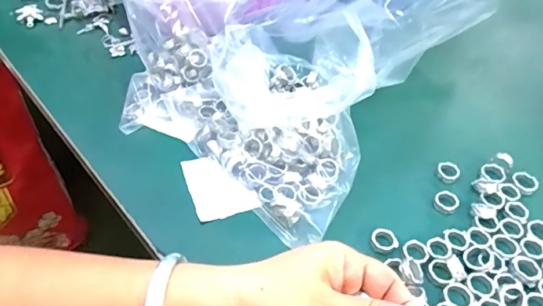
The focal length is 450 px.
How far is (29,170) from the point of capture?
3.269 ft

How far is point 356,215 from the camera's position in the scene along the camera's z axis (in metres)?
0.38

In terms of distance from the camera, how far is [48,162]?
103.4cm

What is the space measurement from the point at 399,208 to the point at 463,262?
0.07 metres

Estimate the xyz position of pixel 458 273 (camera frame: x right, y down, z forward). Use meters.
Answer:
(0.146, 0.094, 0.352)

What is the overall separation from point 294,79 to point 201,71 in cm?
10.1

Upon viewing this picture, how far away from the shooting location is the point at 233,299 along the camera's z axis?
0.828 ft

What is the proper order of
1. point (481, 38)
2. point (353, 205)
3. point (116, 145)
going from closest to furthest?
point (353, 205) < point (116, 145) < point (481, 38)

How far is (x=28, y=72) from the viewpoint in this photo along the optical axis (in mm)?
500

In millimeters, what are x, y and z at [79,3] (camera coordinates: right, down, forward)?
(-252, -196, 591)

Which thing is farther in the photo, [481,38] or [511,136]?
[481,38]

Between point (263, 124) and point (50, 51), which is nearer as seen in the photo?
point (263, 124)

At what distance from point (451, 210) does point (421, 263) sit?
72 mm

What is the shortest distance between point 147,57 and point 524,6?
58.7cm

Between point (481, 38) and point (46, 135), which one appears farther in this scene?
point (46, 135)

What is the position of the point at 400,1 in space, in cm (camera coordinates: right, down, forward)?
(11.7, -13.7, 40.7)

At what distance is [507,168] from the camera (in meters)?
0.44

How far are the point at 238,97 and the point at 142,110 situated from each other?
117 millimetres

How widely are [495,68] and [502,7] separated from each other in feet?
0.62

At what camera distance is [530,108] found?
525 millimetres

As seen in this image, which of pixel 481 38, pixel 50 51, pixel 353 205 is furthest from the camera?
pixel 481 38

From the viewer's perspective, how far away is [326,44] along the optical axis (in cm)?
50.8

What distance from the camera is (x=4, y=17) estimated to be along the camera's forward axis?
1.892 feet
